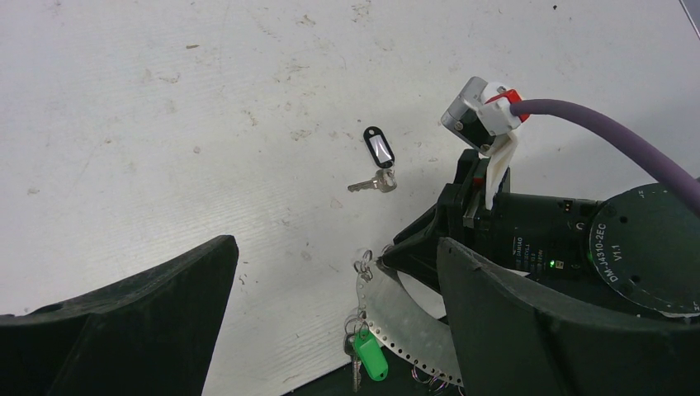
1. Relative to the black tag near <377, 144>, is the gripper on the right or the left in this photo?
left
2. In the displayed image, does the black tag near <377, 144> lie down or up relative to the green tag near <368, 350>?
up
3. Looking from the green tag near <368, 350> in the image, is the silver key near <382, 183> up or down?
up
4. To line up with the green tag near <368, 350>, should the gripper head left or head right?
right
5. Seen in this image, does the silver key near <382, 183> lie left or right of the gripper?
right
